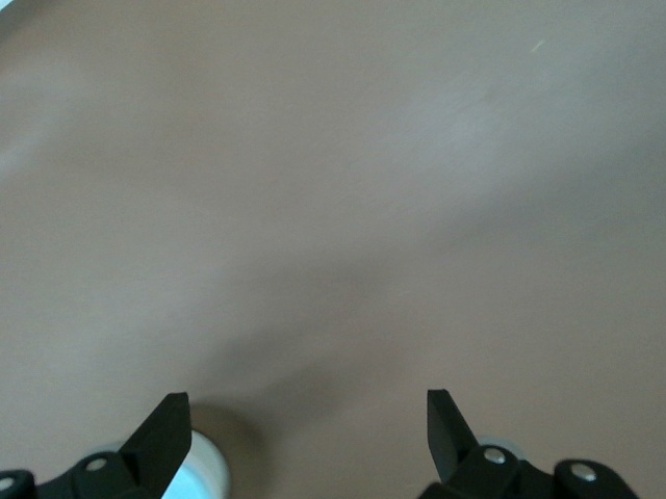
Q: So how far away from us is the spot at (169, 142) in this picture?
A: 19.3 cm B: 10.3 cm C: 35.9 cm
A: C: 35.9 cm
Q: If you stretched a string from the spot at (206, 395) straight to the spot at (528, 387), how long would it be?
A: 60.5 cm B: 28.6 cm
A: B: 28.6 cm
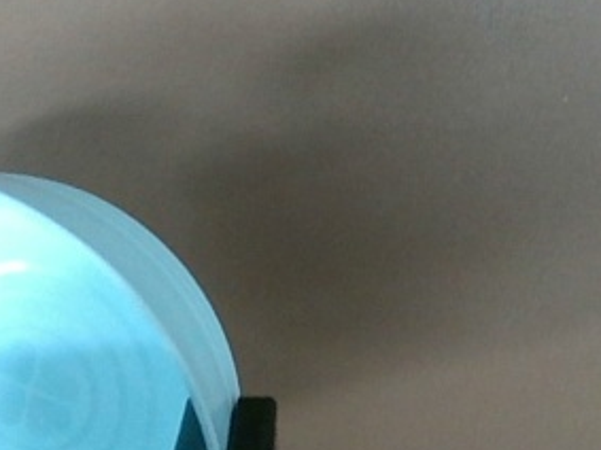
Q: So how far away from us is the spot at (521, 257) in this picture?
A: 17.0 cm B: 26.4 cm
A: B: 26.4 cm
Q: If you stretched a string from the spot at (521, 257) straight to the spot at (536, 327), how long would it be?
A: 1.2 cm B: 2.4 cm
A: B: 2.4 cm
